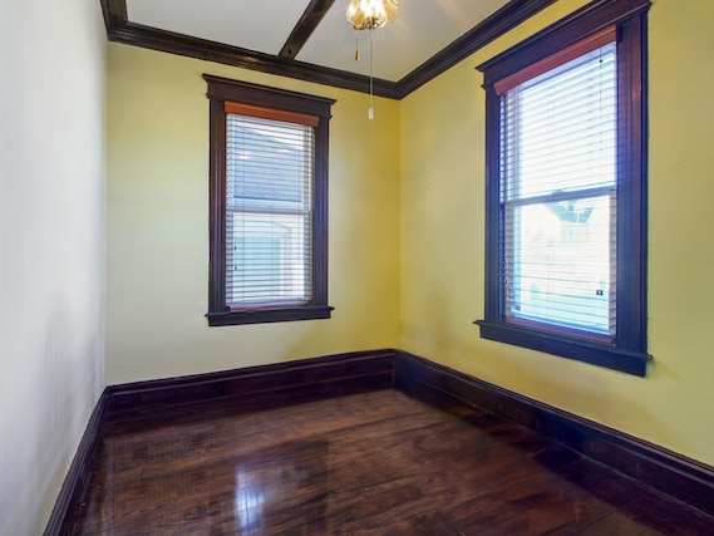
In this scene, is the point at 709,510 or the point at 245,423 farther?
the point at 245,423

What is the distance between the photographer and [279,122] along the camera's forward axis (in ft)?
10.8

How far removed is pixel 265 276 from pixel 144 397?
4.01 ft

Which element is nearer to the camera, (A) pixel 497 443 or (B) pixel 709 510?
(B) pixel 709 510

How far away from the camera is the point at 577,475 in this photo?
2.01 metres

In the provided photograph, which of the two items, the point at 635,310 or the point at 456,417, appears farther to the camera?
the point at 456,417

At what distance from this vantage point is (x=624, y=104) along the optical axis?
2.01 metres

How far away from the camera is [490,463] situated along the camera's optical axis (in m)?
2.12

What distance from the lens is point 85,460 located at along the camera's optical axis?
199 centimetres

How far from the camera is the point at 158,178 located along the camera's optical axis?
2.87 meters

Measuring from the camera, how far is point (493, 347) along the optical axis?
9.20 ft

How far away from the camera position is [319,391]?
3.33 metres

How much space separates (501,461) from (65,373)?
217 cm

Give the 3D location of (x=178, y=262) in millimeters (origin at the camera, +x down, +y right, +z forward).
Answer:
(-36, -1325, 2941)

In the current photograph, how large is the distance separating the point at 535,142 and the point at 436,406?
6.42ft

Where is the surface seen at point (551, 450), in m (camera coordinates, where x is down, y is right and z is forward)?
(1.04, 1.11, 2.26)

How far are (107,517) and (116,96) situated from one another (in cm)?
256

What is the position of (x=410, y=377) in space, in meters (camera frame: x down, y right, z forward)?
(0.99, 0.49, 3.60)

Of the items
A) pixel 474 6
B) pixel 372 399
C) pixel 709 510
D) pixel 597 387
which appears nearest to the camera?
pixel 709 510

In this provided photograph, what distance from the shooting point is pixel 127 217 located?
2.78 metres

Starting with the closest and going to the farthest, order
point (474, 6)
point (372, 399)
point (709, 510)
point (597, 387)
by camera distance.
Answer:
point (709, 510) → point (597, 387) → point (474, 6) → point (372, 399)

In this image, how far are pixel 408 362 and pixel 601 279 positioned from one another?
1.89m

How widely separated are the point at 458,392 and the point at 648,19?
253cm
